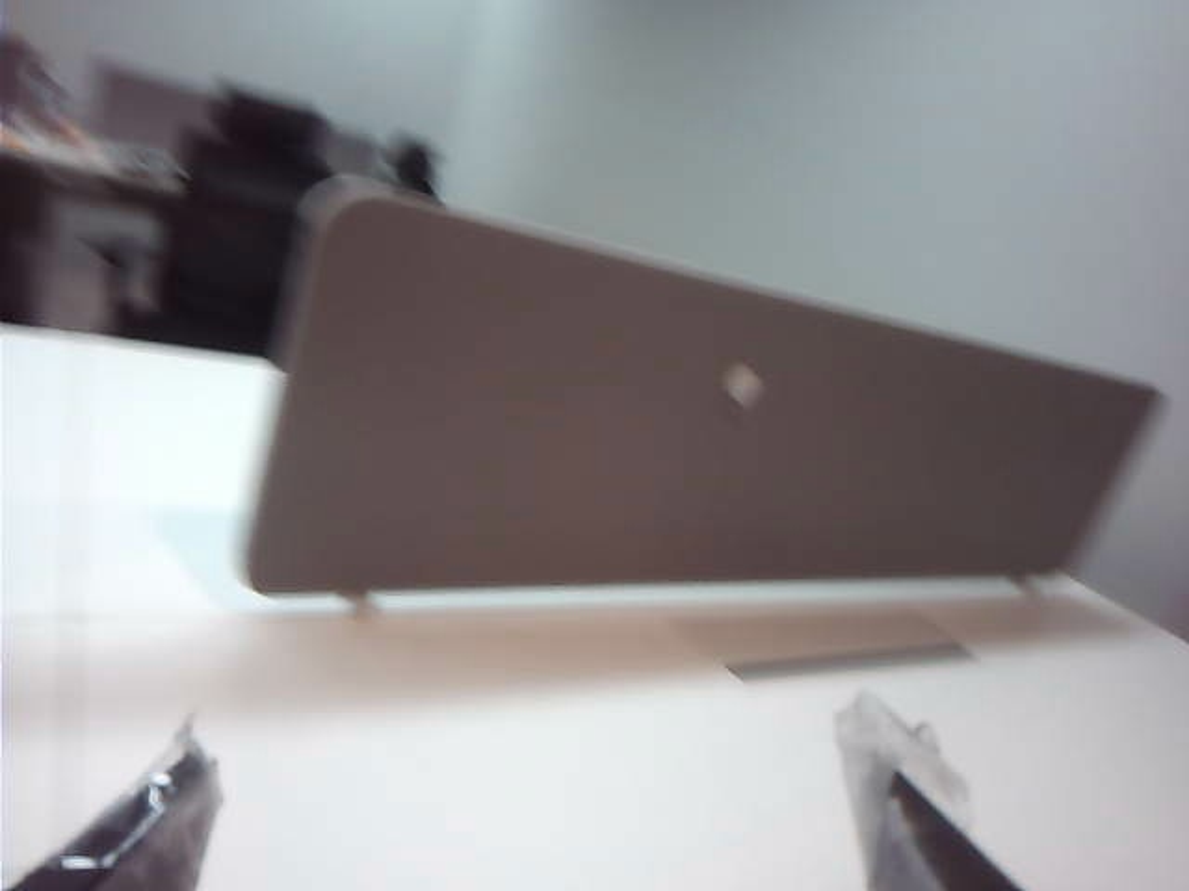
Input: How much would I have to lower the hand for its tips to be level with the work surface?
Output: 31.3 centimeters.
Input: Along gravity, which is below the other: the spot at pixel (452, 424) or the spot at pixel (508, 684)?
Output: The spot at pixel (508, 684).
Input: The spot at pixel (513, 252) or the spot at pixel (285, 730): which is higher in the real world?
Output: The spot at pixel (513, 252).
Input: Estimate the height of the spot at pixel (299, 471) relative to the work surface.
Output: 12.6 centimeters.
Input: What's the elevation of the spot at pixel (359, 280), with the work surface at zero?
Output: 27.7 centimeters.
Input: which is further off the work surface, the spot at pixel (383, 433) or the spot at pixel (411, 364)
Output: The spot at pixel (411, 364).
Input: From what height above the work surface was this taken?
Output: 37.6 centimeters.
